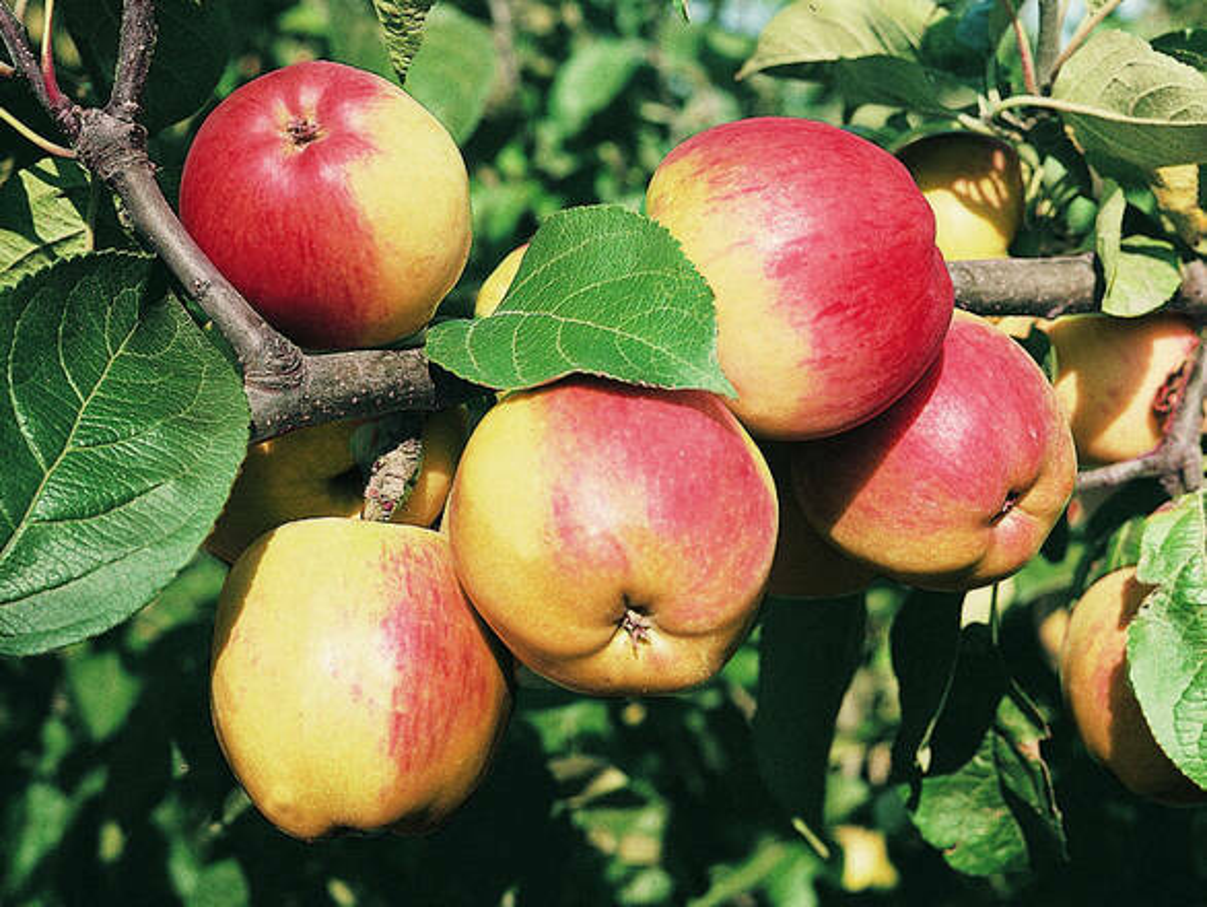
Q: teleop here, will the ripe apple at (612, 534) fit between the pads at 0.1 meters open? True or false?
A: True
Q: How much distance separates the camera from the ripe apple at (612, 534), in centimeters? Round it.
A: Approx. 37 centimeters
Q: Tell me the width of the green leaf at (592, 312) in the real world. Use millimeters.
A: Approx. 37 millimeters
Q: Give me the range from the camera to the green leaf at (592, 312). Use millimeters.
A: Approx. 385 millimeters
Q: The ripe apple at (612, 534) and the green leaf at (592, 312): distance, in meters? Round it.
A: Approx. 0.05 meters
